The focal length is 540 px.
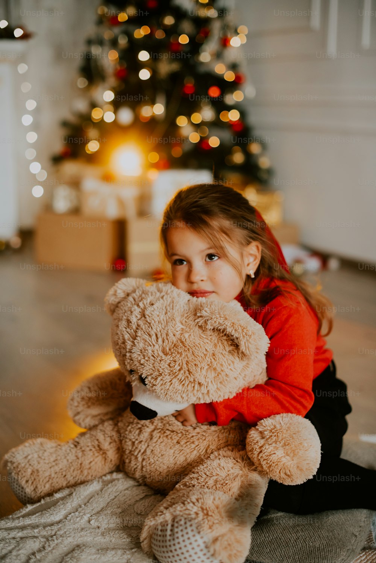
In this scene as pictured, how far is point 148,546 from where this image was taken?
2.73 ft

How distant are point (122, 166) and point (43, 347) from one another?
136 centimetres

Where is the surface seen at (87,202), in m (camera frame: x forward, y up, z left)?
(2.84, 0.42, 0.52)

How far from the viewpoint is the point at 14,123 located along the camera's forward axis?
3.39m

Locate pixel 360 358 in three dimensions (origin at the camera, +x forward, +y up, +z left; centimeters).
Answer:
(181, -26, -57)

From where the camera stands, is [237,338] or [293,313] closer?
[237,338]

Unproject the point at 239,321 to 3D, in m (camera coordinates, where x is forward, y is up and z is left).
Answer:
(0.84, -0.06, -0.08)

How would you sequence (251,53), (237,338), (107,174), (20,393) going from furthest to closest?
1. (251,53)
2. (107,174)
3. (20,393)
4. (237,338)

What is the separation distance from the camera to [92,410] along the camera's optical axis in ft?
3.67

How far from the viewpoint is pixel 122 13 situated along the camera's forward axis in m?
3.00

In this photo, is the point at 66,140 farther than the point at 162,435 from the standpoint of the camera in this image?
Yes

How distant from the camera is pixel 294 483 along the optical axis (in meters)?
0.84

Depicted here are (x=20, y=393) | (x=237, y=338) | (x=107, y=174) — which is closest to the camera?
(x=237, y=338)

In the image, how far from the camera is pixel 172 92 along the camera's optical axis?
3100 mm

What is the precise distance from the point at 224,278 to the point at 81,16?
331 centimetres

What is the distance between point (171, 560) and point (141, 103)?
2748 millimetres

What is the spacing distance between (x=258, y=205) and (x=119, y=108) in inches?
75.6

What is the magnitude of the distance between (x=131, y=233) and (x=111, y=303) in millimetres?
1799

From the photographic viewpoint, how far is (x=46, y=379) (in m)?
1.65

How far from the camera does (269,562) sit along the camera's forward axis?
35.9 inches

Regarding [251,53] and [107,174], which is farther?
[251,53]

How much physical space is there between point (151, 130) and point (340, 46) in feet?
3.64

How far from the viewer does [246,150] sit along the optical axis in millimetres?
3242
